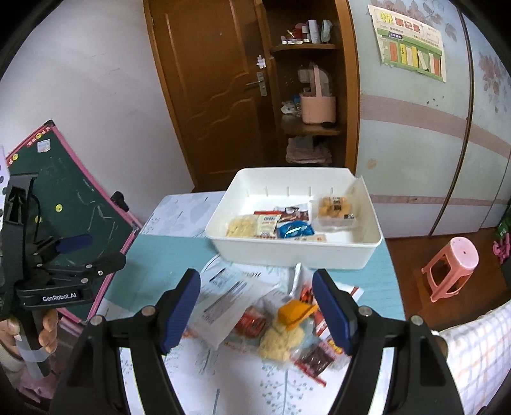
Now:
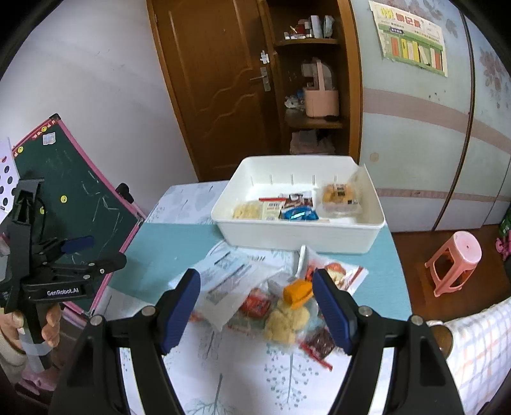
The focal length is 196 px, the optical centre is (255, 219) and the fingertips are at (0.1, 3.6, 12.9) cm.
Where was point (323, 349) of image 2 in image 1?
[317, 366]
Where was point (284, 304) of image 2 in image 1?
[279, 323]
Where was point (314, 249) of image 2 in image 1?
[309, 267]
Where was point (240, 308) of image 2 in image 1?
[236, 326]
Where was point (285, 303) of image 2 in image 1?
[280, 322]
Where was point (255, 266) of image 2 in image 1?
[251, 283]
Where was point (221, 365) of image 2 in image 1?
[218, 380]
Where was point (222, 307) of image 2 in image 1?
[217, 326]
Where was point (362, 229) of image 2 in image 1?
[357, 247]
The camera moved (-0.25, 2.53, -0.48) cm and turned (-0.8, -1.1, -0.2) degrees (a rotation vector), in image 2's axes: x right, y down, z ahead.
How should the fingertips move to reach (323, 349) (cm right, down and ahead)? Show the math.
Match in image 1: (317, 366)
Lens distortion: too large to triangulate
Depth ≈ 21.0 cm
Right of the camera ≈ 9.1 cm
Down from the camera ≈ 17.6 cm
From the fingertips = (right, down, depth) - fingertips = (9.1, 17.6, 21.0) - (0.1, 3.6, 12.9) = (9.0, 14.0, 8.1) cm
Between the fingers? no
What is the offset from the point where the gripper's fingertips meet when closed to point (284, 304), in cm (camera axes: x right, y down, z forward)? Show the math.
Match in image 1: (279, 323)
Lens distortion: too large to triangulate
Depth ≈ 26.4 cm
Right of the camera ≈ 4.2 cm
Down from the camera ≈ 12.3 cm
From the fingertips = (right, down, depth) - fingertips = (4.2, 12.3, 26.4) - (0.1, 3.6, 12.9) = (4.1, 8.7, 13.5) cm
Between the fingers? no
